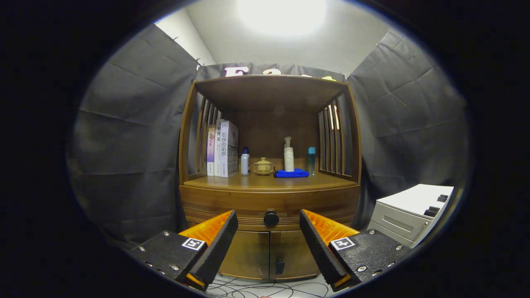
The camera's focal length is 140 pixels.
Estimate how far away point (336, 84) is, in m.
0.361
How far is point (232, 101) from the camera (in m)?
0.541
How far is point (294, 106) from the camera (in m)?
0.603
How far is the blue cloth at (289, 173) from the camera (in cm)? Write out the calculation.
Physical size ≈ 14.1 cm
Opposite edges: (274, 173), (309, 173)
Size in the image = 309 - 274 = 35 px
Distance = focal length · physical size / size in the image = 140 · 14.1 / 35 = 56.4 cm
